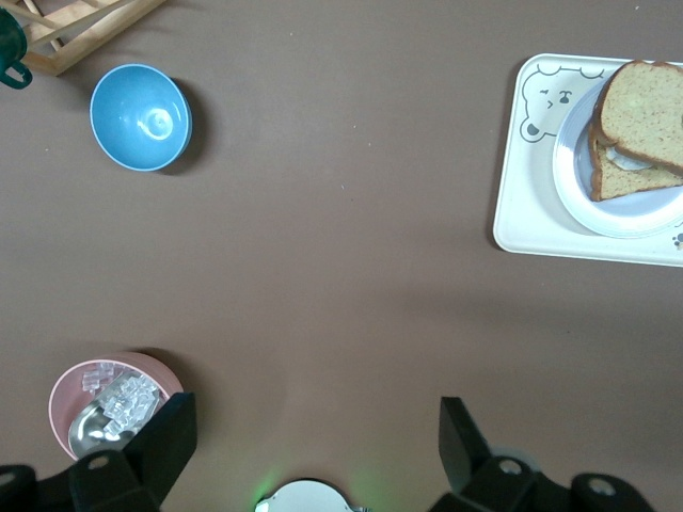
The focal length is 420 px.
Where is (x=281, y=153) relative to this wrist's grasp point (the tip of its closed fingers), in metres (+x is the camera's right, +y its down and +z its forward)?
(-0.081, -0.217, 0.429)

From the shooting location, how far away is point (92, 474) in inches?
3.93

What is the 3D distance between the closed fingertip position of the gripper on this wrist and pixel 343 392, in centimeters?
52.6

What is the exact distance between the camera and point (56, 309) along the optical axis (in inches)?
26.21

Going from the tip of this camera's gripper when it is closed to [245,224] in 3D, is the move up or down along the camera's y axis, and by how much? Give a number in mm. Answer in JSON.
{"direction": "up", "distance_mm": 116}

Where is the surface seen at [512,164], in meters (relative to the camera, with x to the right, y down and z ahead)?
(0.235, -0.134, 0.577)

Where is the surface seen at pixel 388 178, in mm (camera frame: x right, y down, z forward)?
(63, -117, 592)

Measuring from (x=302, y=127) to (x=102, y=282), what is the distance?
0.398 meters

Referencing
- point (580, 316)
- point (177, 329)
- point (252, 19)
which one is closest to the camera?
point (252, 19)

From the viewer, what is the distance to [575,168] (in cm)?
57.3

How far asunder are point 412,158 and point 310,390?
39.7cm

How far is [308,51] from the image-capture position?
561 millimetres

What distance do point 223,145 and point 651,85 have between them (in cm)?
54.5

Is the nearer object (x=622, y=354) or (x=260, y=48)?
(x=260, y=48)

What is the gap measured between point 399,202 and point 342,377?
29.1cm

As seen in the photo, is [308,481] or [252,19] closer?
[252,19]

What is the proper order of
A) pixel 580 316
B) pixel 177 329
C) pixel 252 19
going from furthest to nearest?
pixel 177 329 → pixel 580 316 → pixel 252 19

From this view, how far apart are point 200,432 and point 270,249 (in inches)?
13.65

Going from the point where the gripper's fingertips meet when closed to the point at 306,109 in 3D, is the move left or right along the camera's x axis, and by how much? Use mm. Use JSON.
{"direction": "left", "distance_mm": 43}

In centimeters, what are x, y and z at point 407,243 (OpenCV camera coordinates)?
(9.2, -2.5, 61.1)

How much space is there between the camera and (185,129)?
1.794 feet

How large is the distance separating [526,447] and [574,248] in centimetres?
33.5

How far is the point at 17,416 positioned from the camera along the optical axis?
713mm

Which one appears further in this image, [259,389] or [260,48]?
[259,389]

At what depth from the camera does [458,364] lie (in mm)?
648

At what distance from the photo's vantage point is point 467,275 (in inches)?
24.27

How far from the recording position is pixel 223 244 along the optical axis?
0.627 metres
